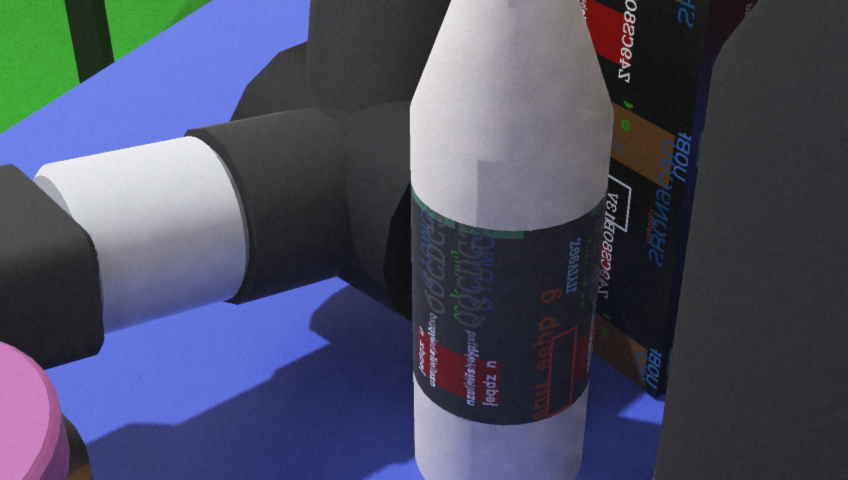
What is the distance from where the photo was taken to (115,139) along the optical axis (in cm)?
62.1

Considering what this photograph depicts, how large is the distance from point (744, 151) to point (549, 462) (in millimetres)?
268

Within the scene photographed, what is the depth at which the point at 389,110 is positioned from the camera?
415mm

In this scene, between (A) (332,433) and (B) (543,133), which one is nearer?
(B) (543,133)

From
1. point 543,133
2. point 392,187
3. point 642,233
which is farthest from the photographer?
point 642,233

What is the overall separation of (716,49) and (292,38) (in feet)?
1.276

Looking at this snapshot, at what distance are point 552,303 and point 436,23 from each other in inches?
4.51

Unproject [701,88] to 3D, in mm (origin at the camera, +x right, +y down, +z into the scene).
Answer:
(88, -48, 381)

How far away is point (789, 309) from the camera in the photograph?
145 millimetres

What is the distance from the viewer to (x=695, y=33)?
373mm

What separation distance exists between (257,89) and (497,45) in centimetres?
14.5

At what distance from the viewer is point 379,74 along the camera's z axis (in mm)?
417

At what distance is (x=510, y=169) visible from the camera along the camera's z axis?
13.06 inches

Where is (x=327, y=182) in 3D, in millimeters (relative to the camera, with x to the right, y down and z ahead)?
(-33, -19, 406)

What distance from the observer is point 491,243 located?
1.136ft

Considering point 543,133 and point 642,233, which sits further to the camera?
point 642,233

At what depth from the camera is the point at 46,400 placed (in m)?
0.259

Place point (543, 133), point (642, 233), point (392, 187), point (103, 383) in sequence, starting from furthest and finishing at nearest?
1. point (103, 383)
2. point (642, 233)
3. point (392, 187)
4. point (543, 133)

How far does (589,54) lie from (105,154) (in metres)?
0.160

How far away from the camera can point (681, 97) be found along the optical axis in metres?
0.387

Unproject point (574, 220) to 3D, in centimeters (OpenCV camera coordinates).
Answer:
(4.4, -0.6, 34.8)

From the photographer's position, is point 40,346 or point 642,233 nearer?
point 40,346

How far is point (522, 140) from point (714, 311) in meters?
0.172
